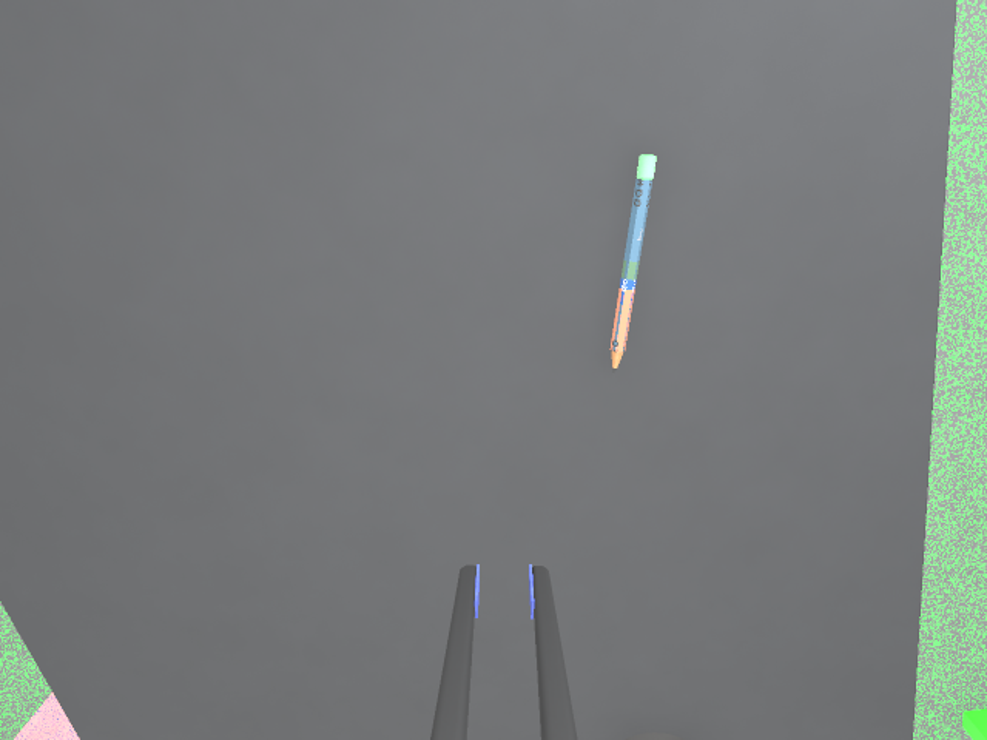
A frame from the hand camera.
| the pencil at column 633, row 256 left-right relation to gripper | Right. |
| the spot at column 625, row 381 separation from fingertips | 27.2 centimeters. |
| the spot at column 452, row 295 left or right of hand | Left. |
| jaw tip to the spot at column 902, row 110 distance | 37.0 centimeters. |
